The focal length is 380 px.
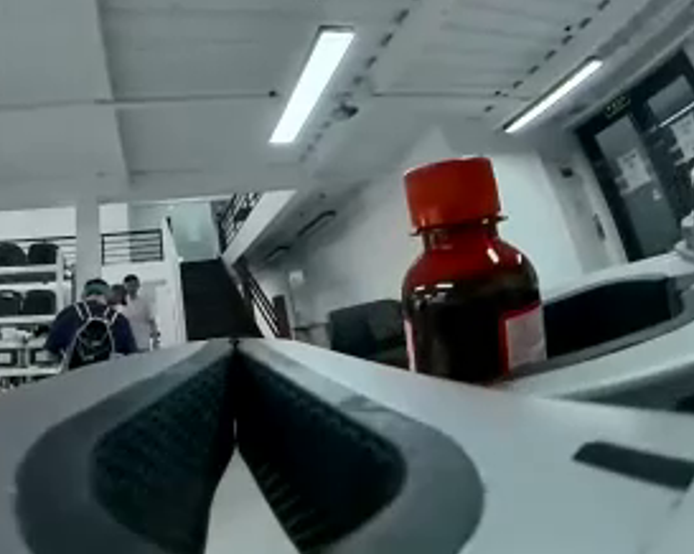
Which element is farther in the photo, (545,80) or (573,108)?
(573,108)

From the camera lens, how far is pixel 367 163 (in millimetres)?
4676

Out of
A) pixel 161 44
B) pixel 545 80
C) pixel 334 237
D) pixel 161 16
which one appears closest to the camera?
pixel 161 16

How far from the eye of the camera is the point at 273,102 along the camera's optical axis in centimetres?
277.7

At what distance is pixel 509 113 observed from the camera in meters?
4.174

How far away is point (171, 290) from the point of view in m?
5.664

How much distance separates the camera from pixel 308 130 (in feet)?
11.566

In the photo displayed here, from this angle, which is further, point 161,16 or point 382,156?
point 382,156

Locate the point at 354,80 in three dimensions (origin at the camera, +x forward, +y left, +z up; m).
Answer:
(2.835, -0.124, 1.538)

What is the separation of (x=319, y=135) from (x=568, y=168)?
3407 millimetres

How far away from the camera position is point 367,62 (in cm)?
263.8

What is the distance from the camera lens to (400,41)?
7.834 ft

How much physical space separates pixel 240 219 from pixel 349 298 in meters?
1.978

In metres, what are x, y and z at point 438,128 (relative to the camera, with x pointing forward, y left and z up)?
(4.020, -1.039, 1.531)

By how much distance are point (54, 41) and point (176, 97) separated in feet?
3.112

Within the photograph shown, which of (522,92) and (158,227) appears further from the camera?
(158,227)

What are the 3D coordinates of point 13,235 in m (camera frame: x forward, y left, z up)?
(3.737, 4.159, 0.269)

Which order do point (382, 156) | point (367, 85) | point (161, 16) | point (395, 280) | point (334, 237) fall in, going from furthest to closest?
point (334, 237) → point (395, 280) → point (382, 156) → point (367, 85) → point (161, 16)

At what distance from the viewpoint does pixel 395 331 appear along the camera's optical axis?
1.481 m

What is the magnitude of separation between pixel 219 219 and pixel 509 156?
407.3 cm

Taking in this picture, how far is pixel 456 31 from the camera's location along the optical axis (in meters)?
2.562

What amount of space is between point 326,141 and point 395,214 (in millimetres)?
1531

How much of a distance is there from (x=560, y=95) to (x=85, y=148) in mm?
4204
